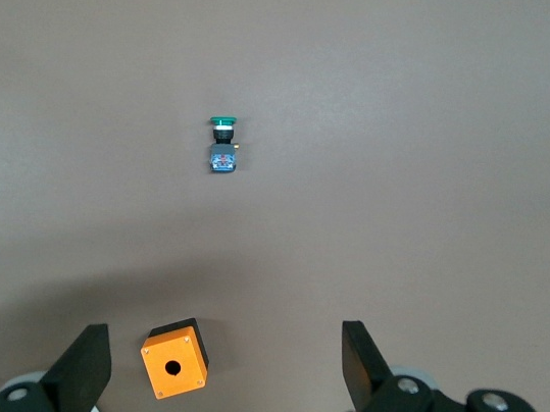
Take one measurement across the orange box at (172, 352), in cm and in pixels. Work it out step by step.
Physical span ~ 9.8 cm
Opposite edges: (165, 325), (184, 392)
Span in the image = sqrt((184 - 165)**2 + (392 - 325)**2) = 70 px
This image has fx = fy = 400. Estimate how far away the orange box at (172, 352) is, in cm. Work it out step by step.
Depth = focal length * physical span / span in the image = 400 * 9.8 / 70 = 56.0 cm
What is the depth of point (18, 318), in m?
0.605
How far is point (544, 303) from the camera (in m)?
0.614
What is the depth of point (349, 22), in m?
0.570
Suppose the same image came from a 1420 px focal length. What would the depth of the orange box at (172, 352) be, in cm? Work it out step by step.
Depth = focal length * physical span / span in the image = 1420 * 9.8 / 70 = 198.8 cm
